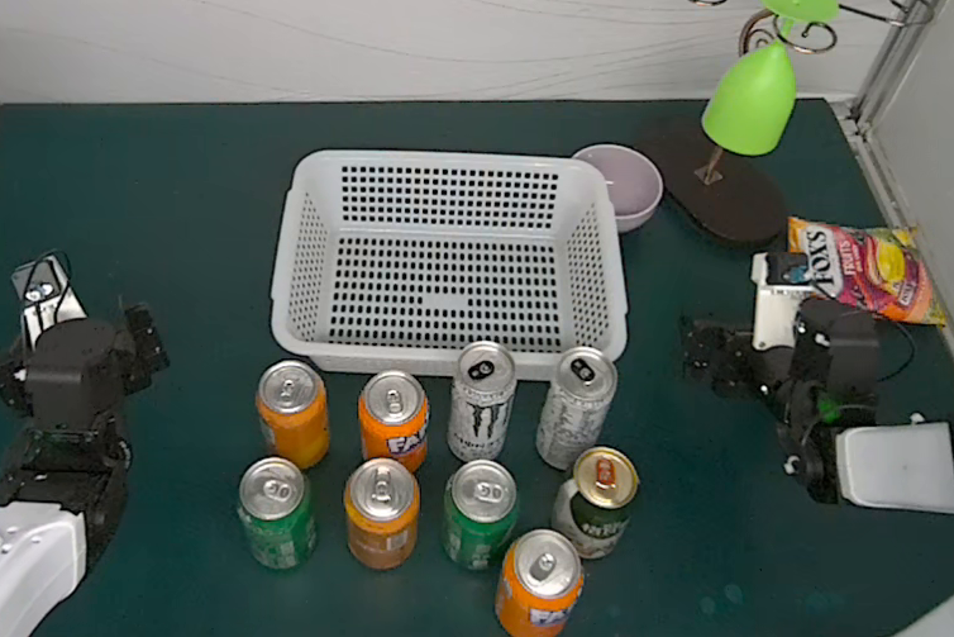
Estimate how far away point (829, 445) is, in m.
0.716
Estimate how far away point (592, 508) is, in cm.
78.8
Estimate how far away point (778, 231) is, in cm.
110.8
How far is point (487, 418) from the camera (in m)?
0.849
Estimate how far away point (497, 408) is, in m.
0.839
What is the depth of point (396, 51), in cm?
121.7
